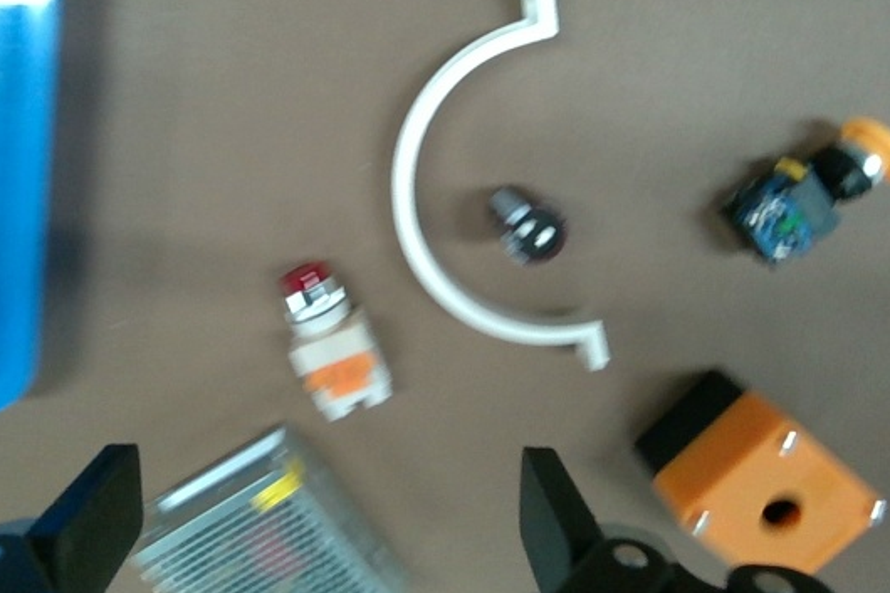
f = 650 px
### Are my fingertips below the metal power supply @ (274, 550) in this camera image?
no

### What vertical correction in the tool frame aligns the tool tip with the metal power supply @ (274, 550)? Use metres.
0.124 metres down

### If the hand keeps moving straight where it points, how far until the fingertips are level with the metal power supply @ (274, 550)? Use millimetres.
178 millimetres

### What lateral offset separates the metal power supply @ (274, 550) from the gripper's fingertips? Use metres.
0.043 metres left

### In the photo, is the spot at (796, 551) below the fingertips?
yes

